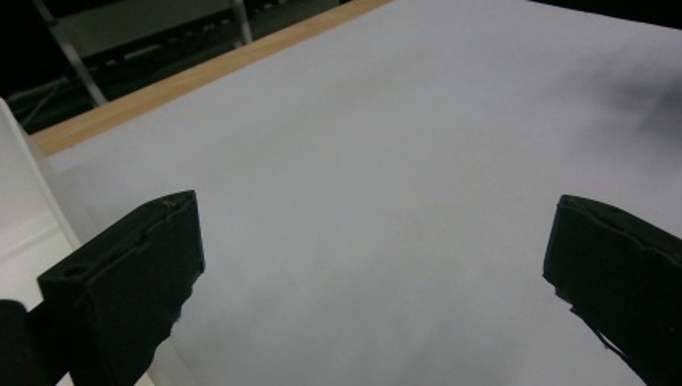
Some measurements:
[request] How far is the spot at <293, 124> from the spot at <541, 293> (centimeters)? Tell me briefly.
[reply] Close to 25 centimetres.
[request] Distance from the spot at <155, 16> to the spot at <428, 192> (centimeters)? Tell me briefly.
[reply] Just about 178 centimetres.
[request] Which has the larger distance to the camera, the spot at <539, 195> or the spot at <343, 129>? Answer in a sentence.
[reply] The spot at <343, 129> is more distant.
